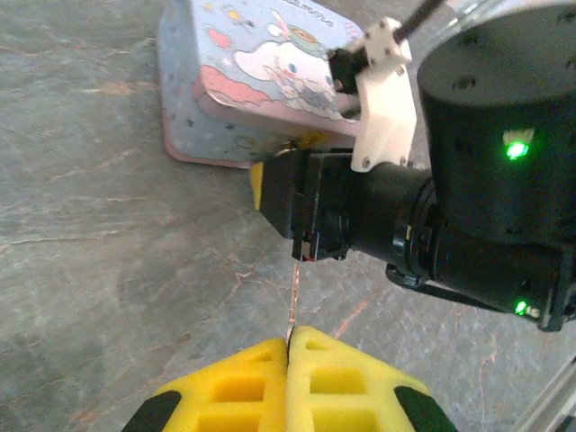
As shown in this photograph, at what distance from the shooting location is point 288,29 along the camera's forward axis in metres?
0.26

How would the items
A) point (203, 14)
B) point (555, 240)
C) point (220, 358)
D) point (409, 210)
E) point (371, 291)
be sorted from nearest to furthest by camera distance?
point (555, 240) < point (409, 210) < point (203, 14) < point (220, 358) < point (371, 291)

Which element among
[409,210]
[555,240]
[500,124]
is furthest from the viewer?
[409,210]

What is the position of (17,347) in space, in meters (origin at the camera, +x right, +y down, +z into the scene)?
(-0.136, 0.067, 0.179)

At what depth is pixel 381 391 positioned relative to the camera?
0.205 feet

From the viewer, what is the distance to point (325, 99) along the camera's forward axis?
0.835 feet

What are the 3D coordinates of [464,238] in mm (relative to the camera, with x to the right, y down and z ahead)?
(80, 10, 155)

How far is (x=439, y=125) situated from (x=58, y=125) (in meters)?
0.22

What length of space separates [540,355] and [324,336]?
584 millimetres

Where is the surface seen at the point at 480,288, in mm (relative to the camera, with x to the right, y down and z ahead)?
(86, 31, 154)

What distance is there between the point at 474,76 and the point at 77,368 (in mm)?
228

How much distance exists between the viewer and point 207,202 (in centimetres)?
26.8

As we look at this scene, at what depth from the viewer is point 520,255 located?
14.0cm

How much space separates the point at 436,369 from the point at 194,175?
31.0 centimetres

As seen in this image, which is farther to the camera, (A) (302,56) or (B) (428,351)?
(B) (428,351)

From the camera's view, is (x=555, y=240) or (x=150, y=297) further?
(x=150, y=297)

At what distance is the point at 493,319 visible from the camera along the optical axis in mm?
464

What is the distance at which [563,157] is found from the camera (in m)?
0.10

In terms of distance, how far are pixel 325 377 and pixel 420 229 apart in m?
0.12

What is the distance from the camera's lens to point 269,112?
0.22m

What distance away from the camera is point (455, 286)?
16.5cm

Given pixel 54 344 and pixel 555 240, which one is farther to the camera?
pixel 54 344

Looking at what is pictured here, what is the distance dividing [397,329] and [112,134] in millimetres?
304
